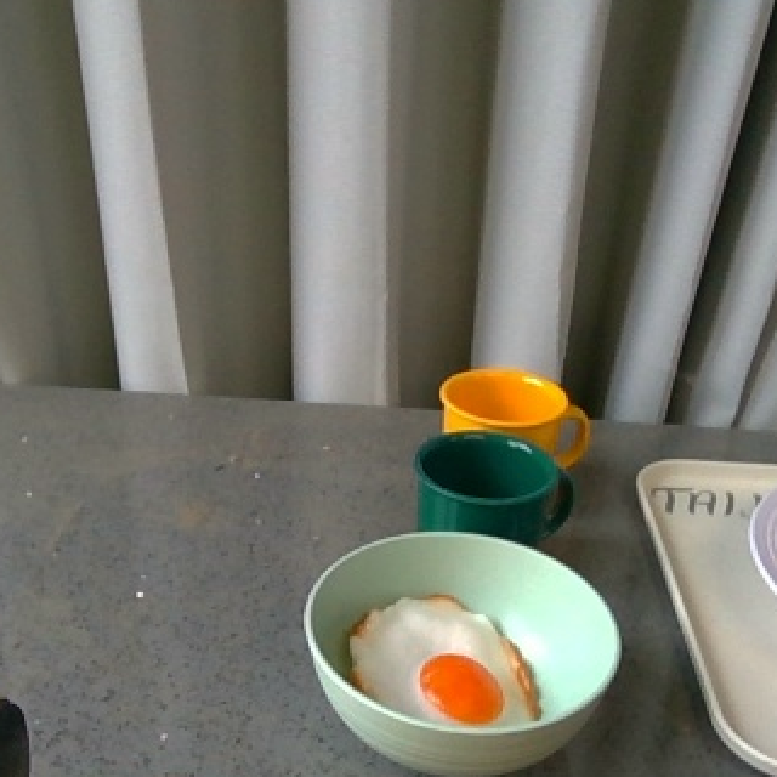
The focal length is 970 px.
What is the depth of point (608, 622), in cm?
41.0
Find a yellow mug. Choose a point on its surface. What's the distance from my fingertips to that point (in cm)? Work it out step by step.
Where the fingertips would meet: pixel (406, 736), depth ≈ 10.2 cm
Yellow mug: pixel (513, 401), depth ≈ 61.2 cm
Forward = object depth − fingertip depth = 61.2 − 10.2 = 51.0 cm
Right of the fingertips ≈ 11.2 cm
Down from the fingertips ≈ -10.3 cm
Straight-line distance = √(forward² + right² + down²) = √(51.0² + 11.2² + (-10.3)²) = 53.2 cm
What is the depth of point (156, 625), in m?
0.490
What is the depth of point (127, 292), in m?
0.682
